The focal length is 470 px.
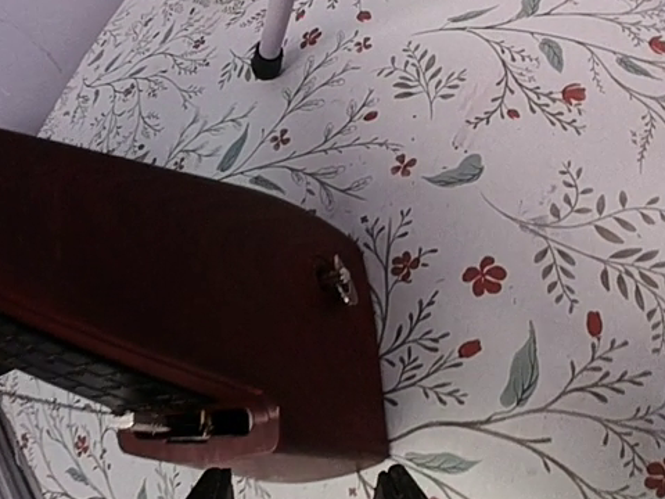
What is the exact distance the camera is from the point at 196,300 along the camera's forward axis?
0.121 meters

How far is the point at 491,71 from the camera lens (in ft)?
0.697

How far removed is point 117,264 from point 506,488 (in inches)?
5.87

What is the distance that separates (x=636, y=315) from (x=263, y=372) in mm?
132

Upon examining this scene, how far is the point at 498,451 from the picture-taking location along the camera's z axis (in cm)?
15.6

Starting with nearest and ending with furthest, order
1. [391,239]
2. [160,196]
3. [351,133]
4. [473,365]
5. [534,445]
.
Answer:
[160,196] → [534,445] → [473,365] → [391,239] → [351,133]

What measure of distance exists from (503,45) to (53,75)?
595 mm

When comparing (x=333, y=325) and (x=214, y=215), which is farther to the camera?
(x=333, y=325)

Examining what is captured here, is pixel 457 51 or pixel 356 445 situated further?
pixel 457 51

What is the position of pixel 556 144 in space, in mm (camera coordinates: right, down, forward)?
(96, -44, 184)

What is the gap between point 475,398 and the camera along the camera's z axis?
0.167 meters

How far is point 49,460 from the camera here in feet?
0.918

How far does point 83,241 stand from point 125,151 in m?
0.295

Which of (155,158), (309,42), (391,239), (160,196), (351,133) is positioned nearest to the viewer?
(160,196)

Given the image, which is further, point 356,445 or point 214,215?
point 356,445

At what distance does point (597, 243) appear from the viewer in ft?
0.536

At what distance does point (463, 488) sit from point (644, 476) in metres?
0.068

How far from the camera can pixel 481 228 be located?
19.0 centimetres

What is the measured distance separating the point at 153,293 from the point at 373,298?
0.112 m

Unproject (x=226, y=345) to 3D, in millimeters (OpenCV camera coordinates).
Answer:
(-29, 26, 125)

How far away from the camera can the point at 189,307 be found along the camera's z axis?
0.391 feet

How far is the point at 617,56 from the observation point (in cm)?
18.0

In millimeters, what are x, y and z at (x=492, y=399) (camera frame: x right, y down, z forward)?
(60, 56, 164)
